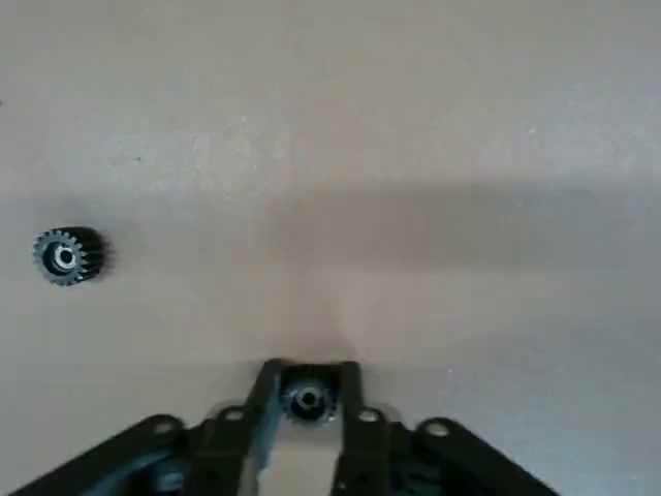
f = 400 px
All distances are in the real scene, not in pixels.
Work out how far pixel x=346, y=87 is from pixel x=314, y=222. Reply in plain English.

Estimated: 49 millimetres.

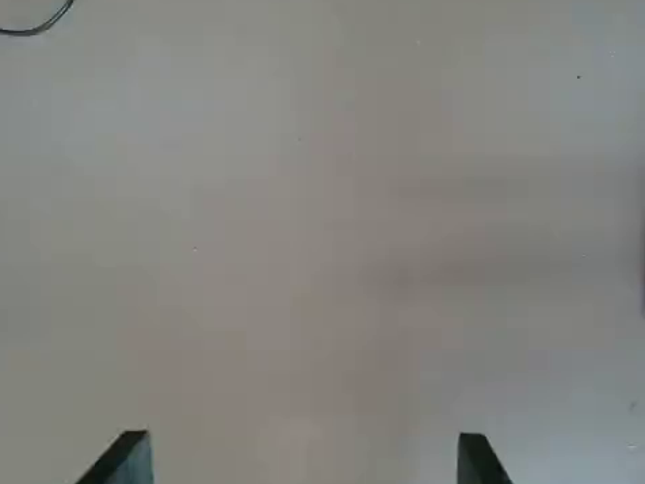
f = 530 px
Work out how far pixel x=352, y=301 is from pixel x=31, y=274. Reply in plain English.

Estimated: 365 millimetres.

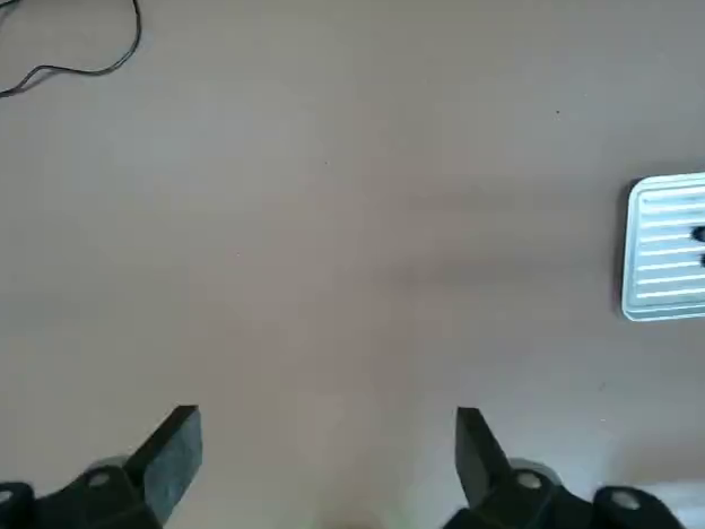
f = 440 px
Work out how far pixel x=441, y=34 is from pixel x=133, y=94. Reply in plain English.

Estimated: 383 millimetres.

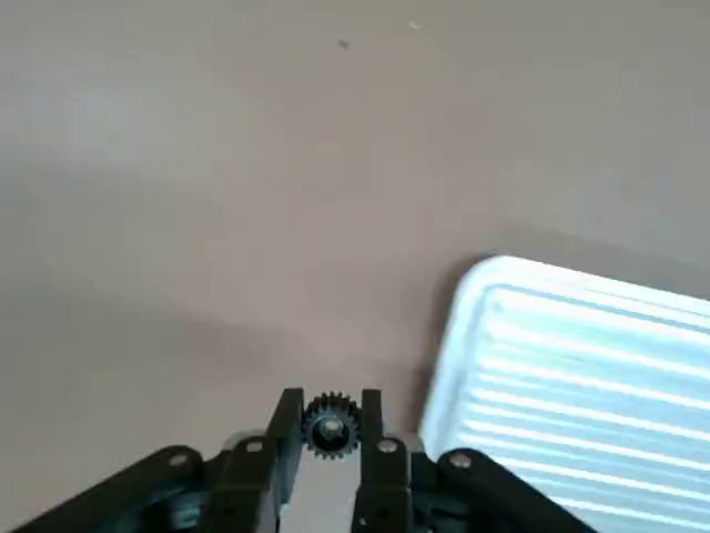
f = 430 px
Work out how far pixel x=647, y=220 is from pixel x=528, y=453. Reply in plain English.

Estimated: 158 millimetres.

